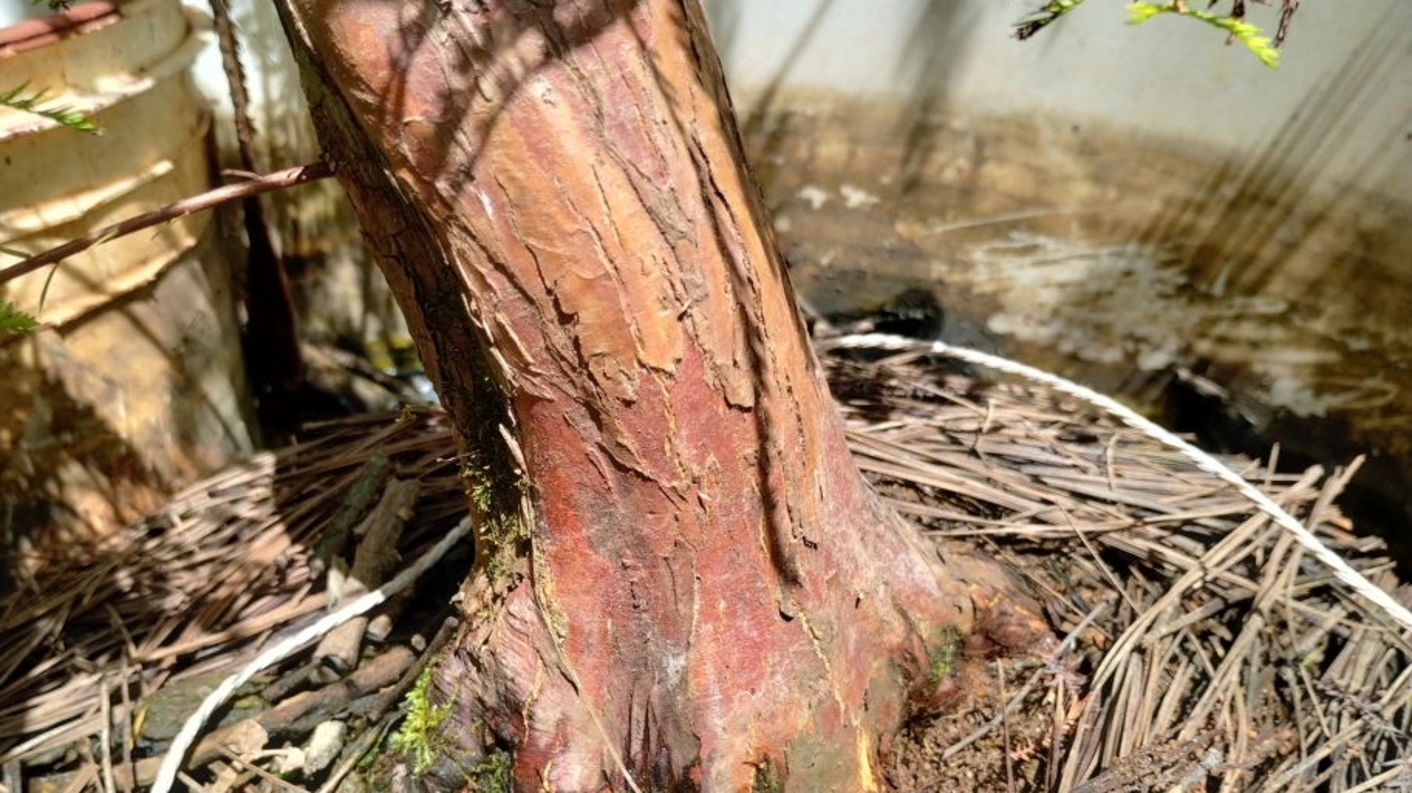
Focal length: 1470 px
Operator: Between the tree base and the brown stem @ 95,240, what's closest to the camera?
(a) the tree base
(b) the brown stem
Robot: (b) the brown stem
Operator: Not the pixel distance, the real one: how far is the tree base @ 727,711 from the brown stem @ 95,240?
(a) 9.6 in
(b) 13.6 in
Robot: (a) 9.6 in
